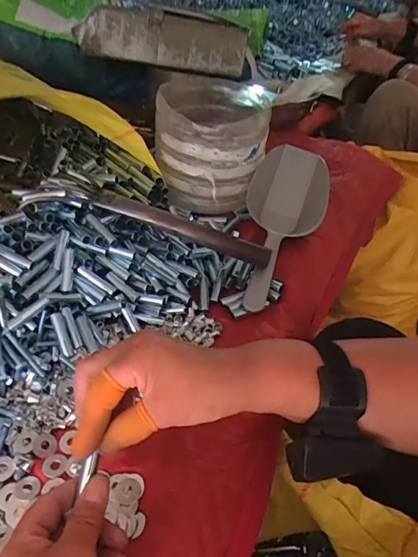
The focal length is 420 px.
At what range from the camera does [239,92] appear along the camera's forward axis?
609 millimetres

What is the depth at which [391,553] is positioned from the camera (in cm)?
37.2

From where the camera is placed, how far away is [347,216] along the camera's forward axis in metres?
0.702

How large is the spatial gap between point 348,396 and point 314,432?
3.7cm

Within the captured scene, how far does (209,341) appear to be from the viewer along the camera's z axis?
1.498 feet

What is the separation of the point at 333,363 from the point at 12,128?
1.996 ft

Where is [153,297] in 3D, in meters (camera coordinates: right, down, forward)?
(-0.063, 0.022, 0.486)

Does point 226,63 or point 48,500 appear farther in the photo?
point 226,63

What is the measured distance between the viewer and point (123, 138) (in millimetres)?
545

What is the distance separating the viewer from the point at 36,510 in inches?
10.96

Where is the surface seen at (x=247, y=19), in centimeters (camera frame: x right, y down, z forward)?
(7.1, -47.9, 78.4)

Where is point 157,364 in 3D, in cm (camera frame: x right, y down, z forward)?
(-3.5, 5.9, 28.9)

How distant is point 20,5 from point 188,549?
0.896 m

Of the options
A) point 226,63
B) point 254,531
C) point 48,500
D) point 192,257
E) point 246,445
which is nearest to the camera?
point 48,500

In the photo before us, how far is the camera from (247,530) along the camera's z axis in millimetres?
347

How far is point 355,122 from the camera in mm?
997

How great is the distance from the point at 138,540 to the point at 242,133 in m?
0.439

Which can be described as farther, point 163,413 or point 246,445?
point 246,445

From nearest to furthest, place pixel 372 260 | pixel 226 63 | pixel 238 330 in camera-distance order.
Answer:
pixel 238 330, pixel 226 63, pixel 372 260

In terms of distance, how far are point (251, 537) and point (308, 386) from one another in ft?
0.462

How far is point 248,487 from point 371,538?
0.395 ft

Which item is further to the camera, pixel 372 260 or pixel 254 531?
pixel 372 260

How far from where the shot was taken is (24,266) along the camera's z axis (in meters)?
0.454
